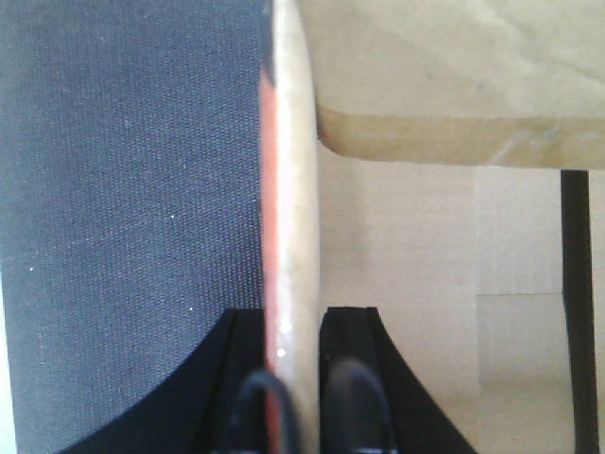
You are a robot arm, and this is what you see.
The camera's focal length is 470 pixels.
Operator: how far between the point at [24, 229] and the point at [403, 119]
(1) 8.7 inches
(2) 2.0 inches
(3) 1.0 inches
(4) 4.2 inches
Robot: (1) 8.7 inches
Operator: What's the length of the vector from the point at [55, 174] to the point at [458, 208]?
(1) 8.6 inches
(2) 33.6 inches
(3) 17.0 inches
(4) 66.4 inches
Robot: (1) 8.6 inches
Operator: If I drew a straight line from the point at [500, 389] to the point at [15, 263], how long would it be?
(1) 10.8 inches
(2) 20.9 inches
(3) 40.4 inches
(4) 78.2 inches
Robot: (1) 10.8 inches
Operator: The point at [378, 76] or the point at [24, 229]: which one is farther away from the camera?
(1) the point at [378, 76]
(2) the point at [24, 229]
Robot: (2) the point at [24, 229]
Operator: Depth reading at the point at [403, 119]?
(1) 6.2 inches
(2) 9.8 inches
Robot: (1) 6.2 inches
Operator: Estimate how far from the lens the point at [500, 389] is.
(1) 9.7 inches
(2) 4.7 inches
(3) 20.3 inches
Robot: (1) 9.7 inches
